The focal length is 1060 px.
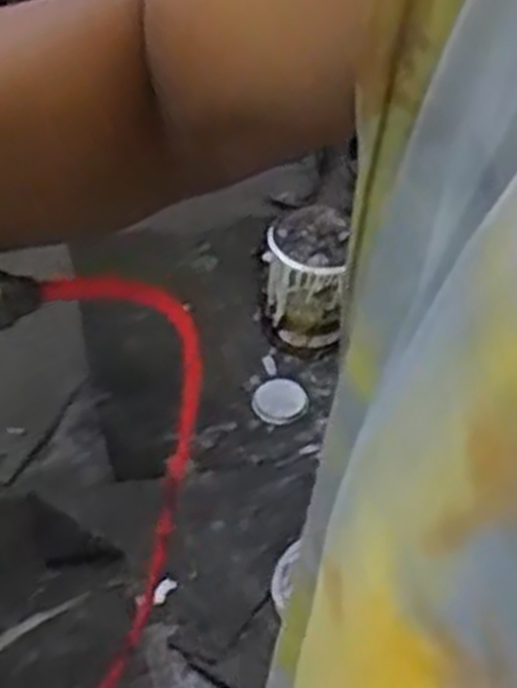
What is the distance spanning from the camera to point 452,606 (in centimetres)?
22.5

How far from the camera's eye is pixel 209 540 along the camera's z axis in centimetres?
164.1

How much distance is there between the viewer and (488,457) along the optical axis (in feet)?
0.703

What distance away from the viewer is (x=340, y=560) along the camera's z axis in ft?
0.933

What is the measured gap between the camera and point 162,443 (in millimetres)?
1830

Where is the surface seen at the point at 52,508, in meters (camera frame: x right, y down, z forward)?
(-0.326, 0.261, 1.674)

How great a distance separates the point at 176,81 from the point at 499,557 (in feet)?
0.725

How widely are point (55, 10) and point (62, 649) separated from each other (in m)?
1.293

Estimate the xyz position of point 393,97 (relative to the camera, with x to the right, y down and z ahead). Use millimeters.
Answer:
(40, -72, 313)

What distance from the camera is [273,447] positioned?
1817 mm

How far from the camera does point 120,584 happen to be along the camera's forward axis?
163.2 centimetres

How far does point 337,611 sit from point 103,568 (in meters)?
1.413

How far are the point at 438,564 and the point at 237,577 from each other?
139.7cm

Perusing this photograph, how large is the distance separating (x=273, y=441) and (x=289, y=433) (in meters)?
0.032

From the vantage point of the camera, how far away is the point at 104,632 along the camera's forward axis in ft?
5.100

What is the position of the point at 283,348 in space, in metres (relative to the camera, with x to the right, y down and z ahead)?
(0.048, 0.011, 1.978)

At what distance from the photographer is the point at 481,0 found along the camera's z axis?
9.95 inches
